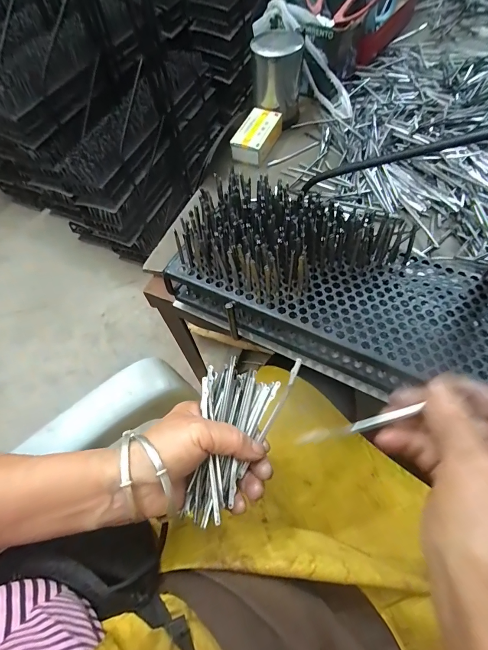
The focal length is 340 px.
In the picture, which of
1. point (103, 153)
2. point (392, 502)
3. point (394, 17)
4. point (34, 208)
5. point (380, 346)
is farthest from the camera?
point (34, 208)

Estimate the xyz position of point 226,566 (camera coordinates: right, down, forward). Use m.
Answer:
(-0.014, 0.193, 0.270)

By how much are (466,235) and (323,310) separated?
260 mm

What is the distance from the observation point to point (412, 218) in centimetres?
46.4

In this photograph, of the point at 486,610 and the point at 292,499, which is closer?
the point at 486,610

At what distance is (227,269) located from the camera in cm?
34.6

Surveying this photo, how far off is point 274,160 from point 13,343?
88.2 cm

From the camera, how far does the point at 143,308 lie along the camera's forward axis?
1044 millimetres

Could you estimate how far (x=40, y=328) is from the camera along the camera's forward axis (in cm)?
98.2

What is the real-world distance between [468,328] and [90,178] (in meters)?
0.80

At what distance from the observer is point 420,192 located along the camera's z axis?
474mm

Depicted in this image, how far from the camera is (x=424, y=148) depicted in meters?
0.51

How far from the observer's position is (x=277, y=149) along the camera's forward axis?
0.55m

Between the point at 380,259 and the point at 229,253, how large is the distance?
0.518 ft

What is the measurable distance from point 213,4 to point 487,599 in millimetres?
1400

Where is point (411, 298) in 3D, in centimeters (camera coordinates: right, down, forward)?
(16.3, -2.6, 32.5)

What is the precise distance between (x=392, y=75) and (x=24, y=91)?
2.384 ft

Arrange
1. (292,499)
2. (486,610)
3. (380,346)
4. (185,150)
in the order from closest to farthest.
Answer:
(486,610), (380,346), (292,499), (185,150)

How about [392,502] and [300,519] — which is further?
[392,502]

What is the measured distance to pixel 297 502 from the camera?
338mm

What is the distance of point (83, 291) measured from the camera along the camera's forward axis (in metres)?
1.08

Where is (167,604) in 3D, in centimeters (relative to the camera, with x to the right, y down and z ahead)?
(-5.5, 20.4, 24.5)

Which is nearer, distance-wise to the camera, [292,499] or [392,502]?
[292,499]
